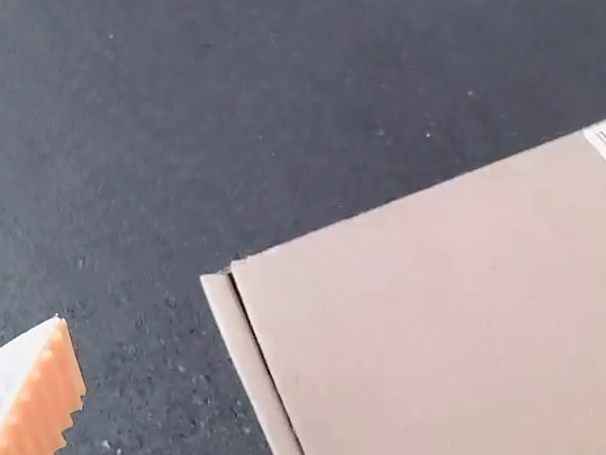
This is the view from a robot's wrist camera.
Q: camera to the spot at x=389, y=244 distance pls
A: Somewhere near 15.7 cm.
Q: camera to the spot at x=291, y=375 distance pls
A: Somewhere near 14.9 cm.
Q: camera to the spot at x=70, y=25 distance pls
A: Somewhere near 30.6 cm.
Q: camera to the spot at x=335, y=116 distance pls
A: Somewhere near 27.7 cm.
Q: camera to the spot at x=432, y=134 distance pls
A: Somewhere near 27.1 cm.
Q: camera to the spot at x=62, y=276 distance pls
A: Somewhere near 25.8 cm.
